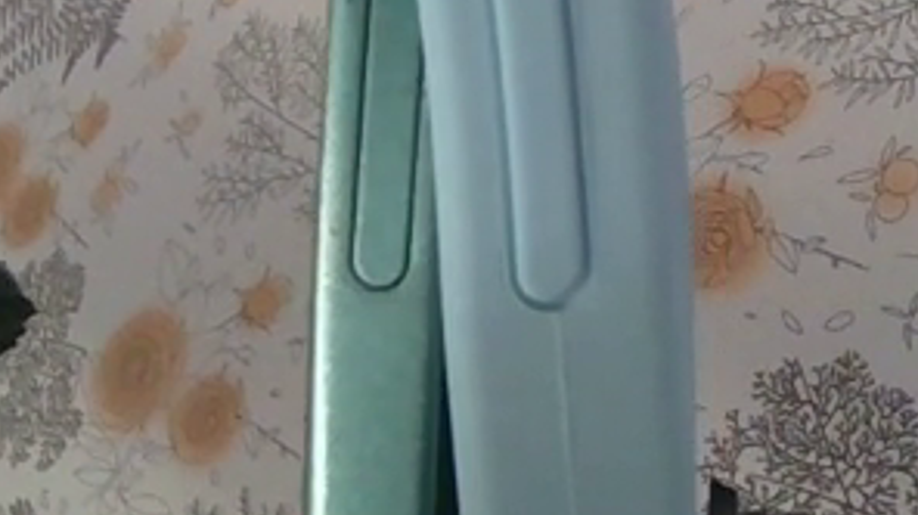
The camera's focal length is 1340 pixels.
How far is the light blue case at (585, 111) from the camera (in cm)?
6.6
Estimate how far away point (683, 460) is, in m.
0.07
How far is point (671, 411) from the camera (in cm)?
6.6
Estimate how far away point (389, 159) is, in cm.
7.6
